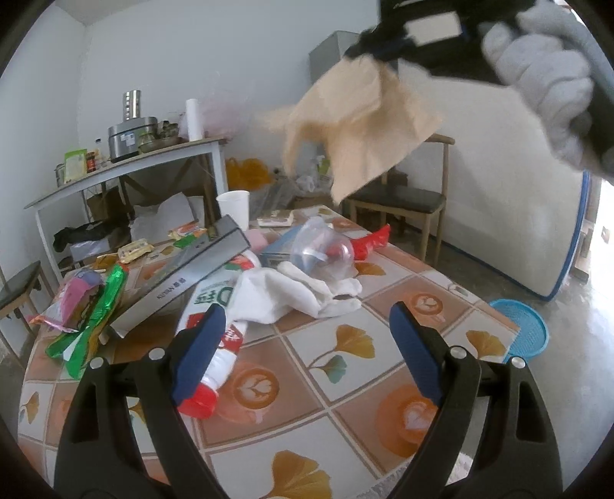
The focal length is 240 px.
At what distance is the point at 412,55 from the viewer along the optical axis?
134mm

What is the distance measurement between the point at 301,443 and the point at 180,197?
1557 mm

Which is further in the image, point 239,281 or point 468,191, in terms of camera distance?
point 468,191

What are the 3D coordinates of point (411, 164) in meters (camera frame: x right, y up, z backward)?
(0.786, 0.602, -1.604)

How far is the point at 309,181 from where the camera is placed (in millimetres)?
1632

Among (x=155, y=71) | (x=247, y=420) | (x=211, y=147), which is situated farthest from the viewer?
(x=155, y=71)

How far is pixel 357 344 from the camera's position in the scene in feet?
0.682

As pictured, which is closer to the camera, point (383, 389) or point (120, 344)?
point (383, 389)

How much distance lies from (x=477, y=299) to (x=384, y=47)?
0.971ft

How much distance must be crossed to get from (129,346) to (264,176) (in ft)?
5.839

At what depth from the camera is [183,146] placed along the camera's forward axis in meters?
0.753

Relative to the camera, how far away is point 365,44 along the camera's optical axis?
5.44 inches

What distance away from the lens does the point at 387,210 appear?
0.945 meters

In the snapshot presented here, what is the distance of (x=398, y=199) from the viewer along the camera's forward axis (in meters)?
0.966

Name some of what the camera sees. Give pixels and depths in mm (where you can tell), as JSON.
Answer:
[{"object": "white cloth", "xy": [284, 292], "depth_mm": 221}, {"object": "bottle", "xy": [221, 363], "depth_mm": 154}, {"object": "blue basket", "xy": [522, 330]}, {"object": "tan paper", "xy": [365, 127], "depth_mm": 185}]

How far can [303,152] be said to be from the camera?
2239 millimetres

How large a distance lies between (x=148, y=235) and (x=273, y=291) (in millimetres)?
1297

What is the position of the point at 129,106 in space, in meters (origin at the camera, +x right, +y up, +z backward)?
(-0.853, 0.656, -0.737)
